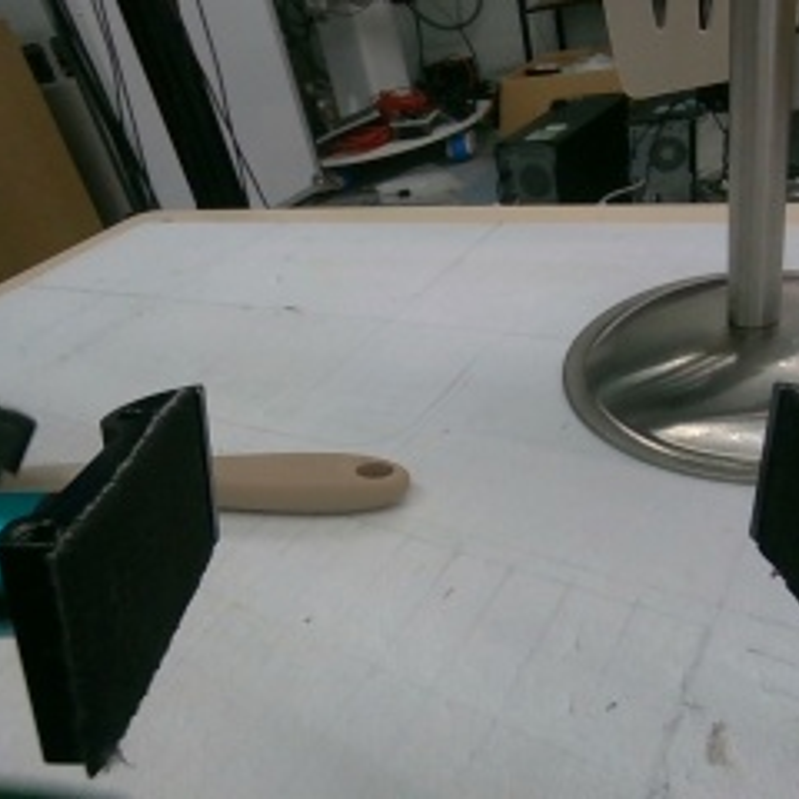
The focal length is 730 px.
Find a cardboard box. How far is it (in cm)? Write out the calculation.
Position in the image: (564, 74)
Endpoints: (501, 104), (597, 67)
Apparent size = sqrt((597 - 501)^2 + (104 - 67)^2) = 103 px
Physical size ≈ 34.8 cm
Depth = focal length * physical size / apparent size = 730 * 34.8 / 103 = 246.6 cm
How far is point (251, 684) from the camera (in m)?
0.207
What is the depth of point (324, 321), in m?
0.405
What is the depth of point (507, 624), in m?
0.204
